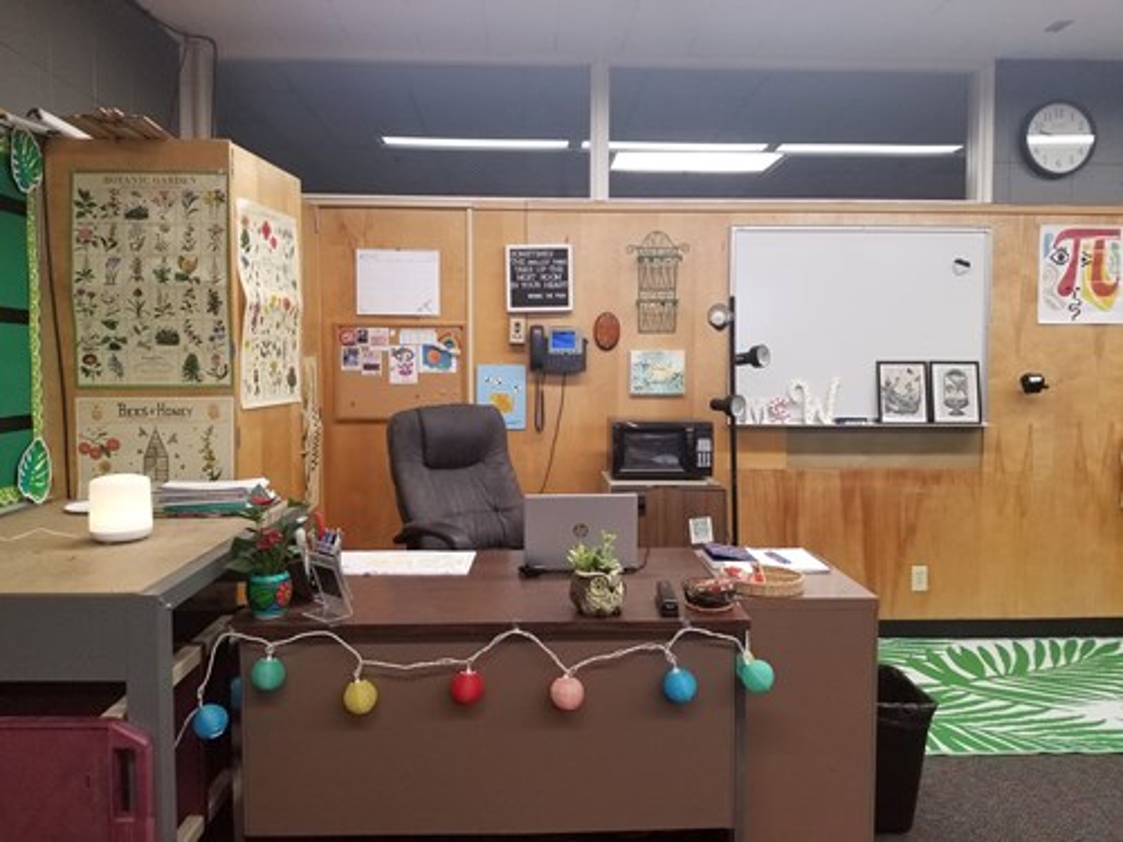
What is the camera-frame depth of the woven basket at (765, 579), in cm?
209.6
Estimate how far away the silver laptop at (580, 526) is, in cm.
223.8
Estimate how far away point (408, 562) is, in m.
2.371
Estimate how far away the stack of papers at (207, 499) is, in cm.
234.8
